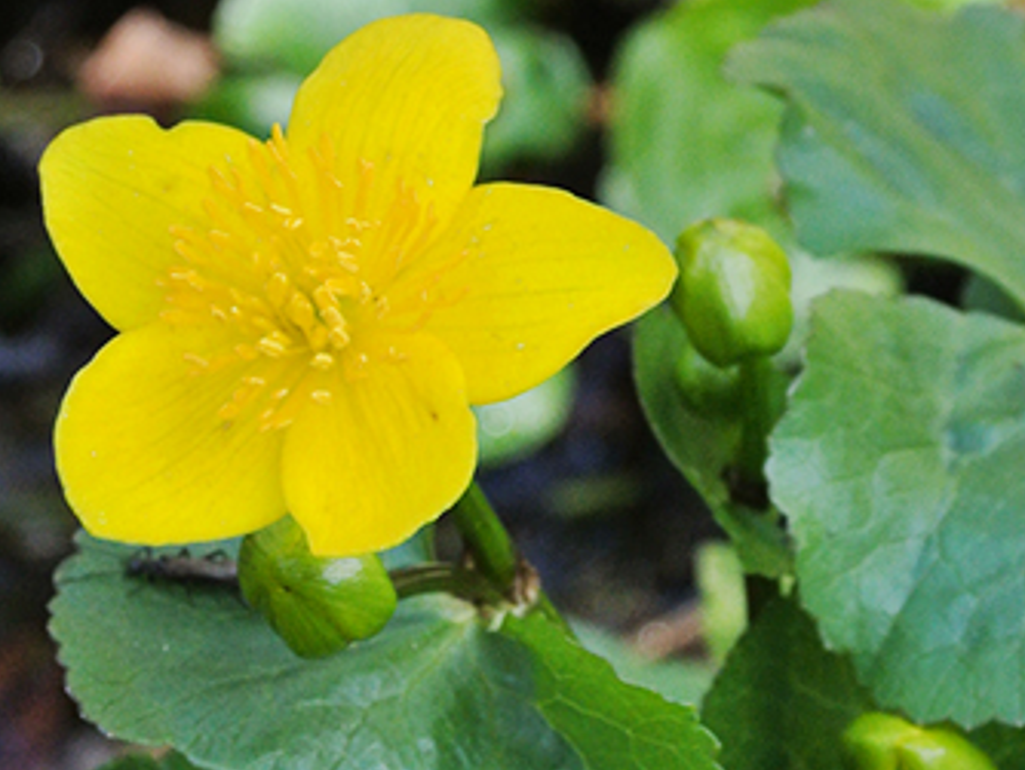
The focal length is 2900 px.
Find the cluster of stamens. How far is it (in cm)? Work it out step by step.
Pixel: (293, 280)
Opposite edges: (216, 412), (372, 161)
Apparent size = sqrt((372 - 216)^2 + (412 - 161)^2) = 296 px
Actual size ≈ 1.8 cm
Depth = focal length * actual size / apparent size = 2900 * 1.8 / 296 = 17.6 cm
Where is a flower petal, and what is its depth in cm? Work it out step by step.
Pixel: (529, 286)
Opposite edges: (394, 323), (664, 243)
Apparent size = sqrt((664 - 394)^2 + (323 - 243)^2) = 282 px
Actual size ≈ 1.7 cm
Depth = focal length * actual size / apparent size = 2900 * 1.7 / 282 = 17.5 cm
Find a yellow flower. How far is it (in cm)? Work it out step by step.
Pixel: (320, 299)
Opposite edges: (56, 437), (563, 191)
Apparent size = sqrt((563 - 56)^2 + (437 - 191)^2) = 564 px
Actual size ≈ 3.4 cm
Depth = focal length * actual size / apparent size = 2900 * 3.4 / 564 = 17.5 cm
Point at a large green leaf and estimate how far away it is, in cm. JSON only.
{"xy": [412, 746], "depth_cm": 17.1}
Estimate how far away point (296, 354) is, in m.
0.177
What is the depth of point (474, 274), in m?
0.174
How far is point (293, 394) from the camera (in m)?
0.174
